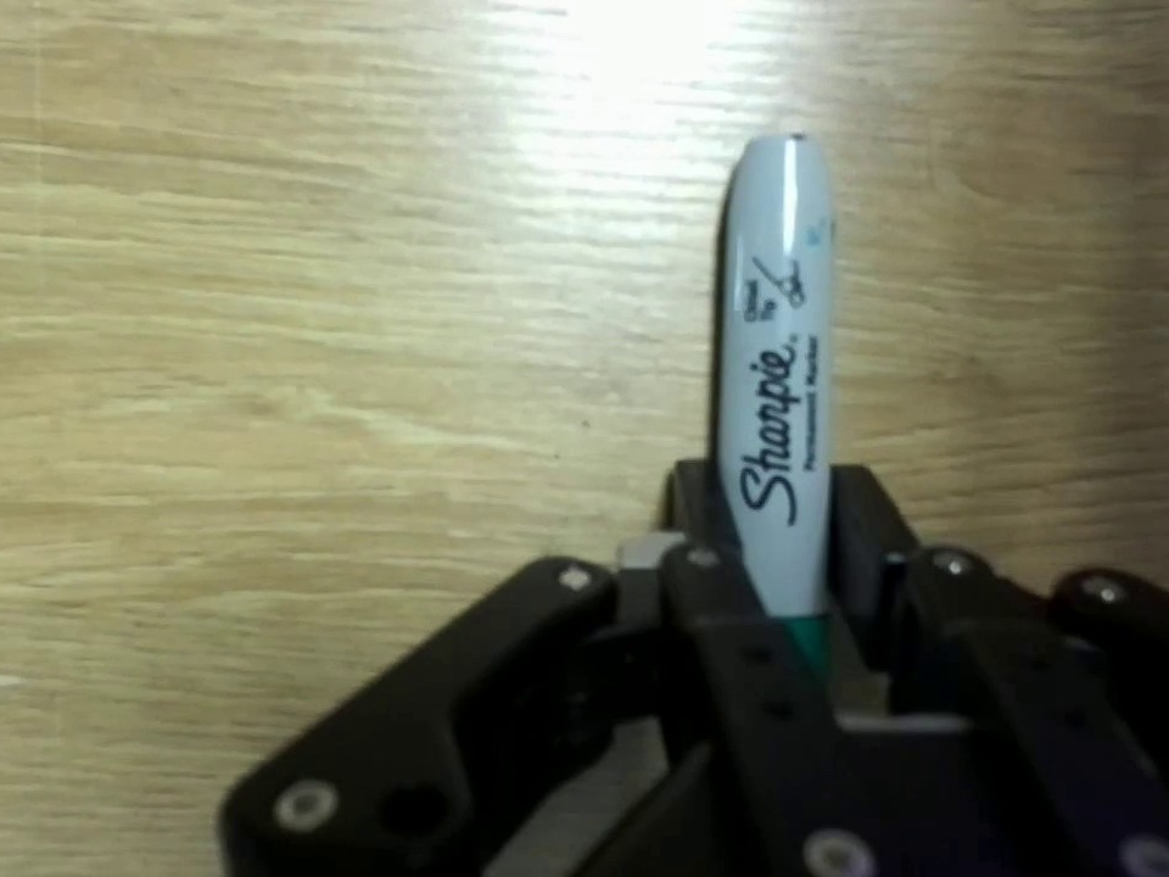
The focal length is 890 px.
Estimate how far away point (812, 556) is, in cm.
16.0
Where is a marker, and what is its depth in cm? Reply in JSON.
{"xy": [775, 367], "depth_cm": 15.9}
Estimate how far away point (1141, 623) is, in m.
0.113
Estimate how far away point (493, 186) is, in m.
0.169
